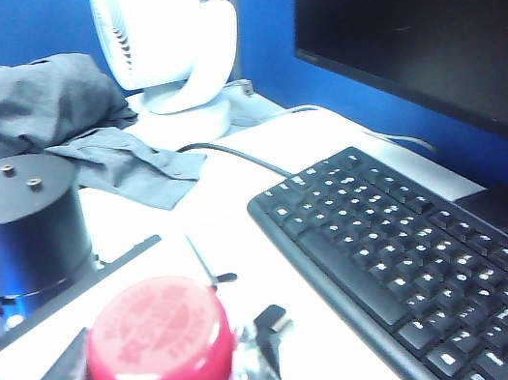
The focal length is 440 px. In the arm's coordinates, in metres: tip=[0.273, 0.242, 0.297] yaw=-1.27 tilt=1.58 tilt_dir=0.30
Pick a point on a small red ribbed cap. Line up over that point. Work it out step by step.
Small red ribbed cap: at (161, 340)
Going straight down, the gripper lands at: (162, 333)
Error right in the picture ~ 0.000 m
Error up in the picture ~ -0.009 m
Picture right, in the arm's axes = (cos(yaw), sin(yaw)) = (cos(-1.27), sin(-1.27)) = (0.296, -0.955)
Picture up, in the arm's axes = (-sin(yaw), cos(yaw)) = (0.955, 0.296)
Move = error right * picture right + error up * picture up = 0.000 * (0.296, -0.955) + (-0.009) * (0.955, 0.296) = (-0.009, -0.003) m
Goal = tip + move = (0.273, 0.242) + (-0.009, -0.003) = (0.264, 0.239) m
Length of the move = sqrt((-0.009)**2 + (-0.003)**2) = 0.009 m
Already lined up (within 0.02 m)? 0.009 < 0.02, so yes
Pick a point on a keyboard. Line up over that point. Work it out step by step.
Keyboard: at (409, 268)
Going straight down, the gripper lands at: (162, 333)
Error right in the picture ~ 0.156 m
Error up in the picture ~ 0.203 m
Picture right, in the arm's axes = (cos(yaw), sin(yaw)) = (cos(-1.27), sin(-1.27)) = (0.296, -0.955)
Picture up, in the arm's axes = (-sin(yaw), cos(yaw)) = (0.955, 0.296)
Move = error right * picture right + error up * picture up = 0.156 * (0.296, -0.955) + 0.203 * (0.955, 0.296) = (0.240, -0.089) m
Goal = tip + move = (0.273, 0.242) + (0.240, -0.089) = (0.513, 0.153) m
Length of the move = sqrt(0.240**2 + (-0.089)**2) = 0.256 m
Already lined up (within 0.02 m)? 0.256 >= 0.02, so no
